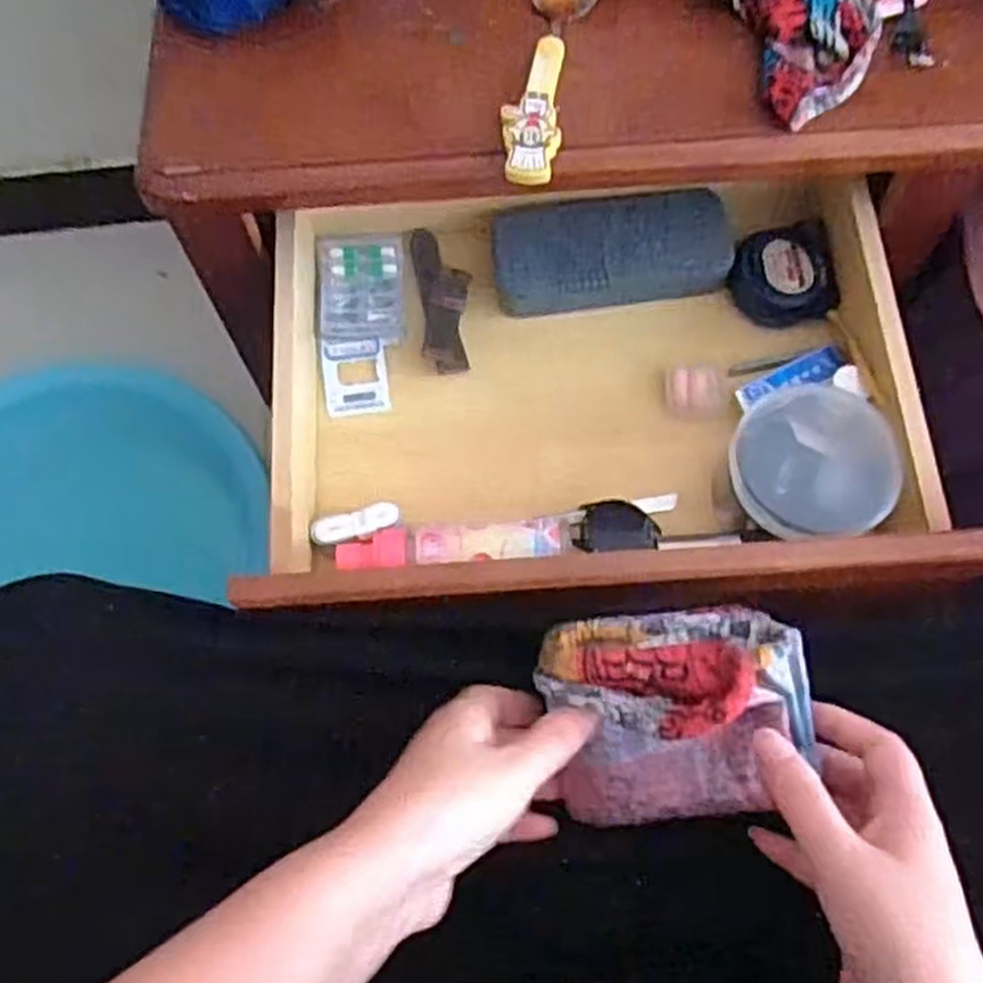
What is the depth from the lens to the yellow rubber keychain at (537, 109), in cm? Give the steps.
Edge pixels: (543, 36), (538, 187)
Physical span parallel to the image plane ≈ 8.1 cm
Span in the image = √((543 - 538)² + (187 - 36)²) = 151 px
Focal length ≈ 900 px
Depth = focal length · physical span / span in the image = 900 · 8.1 / 151 = 48.3 cm
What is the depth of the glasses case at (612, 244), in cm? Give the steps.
Edge pixels: (491, 265), (732, 236)
Physical span parallel to the image plane ≈ 16.2 cm
Span in the image = √((732 - 491)² + (265 - 236)²) = 243 px
Depth = focal length · physical span / span in the image = 900 · 16.2 / 243 = 60.0 cm
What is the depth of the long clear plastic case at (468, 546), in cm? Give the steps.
Edge pixels: (334, 551), (572, 536)
Physical span parallel to the image plane ≈ 14.4 cm
Span in the image = √((572 - 334)² + (551 - 536)²) = 238 px
Depth = focal length · physical span / span in the image = 900 · 14.4 / 238 = 54.5 cm
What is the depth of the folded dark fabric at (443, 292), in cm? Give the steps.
Edge pixels: (430, 231), (450, 374)
Physical span parallel to the image plane ≈ 9.9 cm
Span in the image = √((450 - 430)² + (374 - 231)²) = 144 px
Depth = focal length · physical span / span in the image = 900 · 9.9 / 144 = 61.9 cm
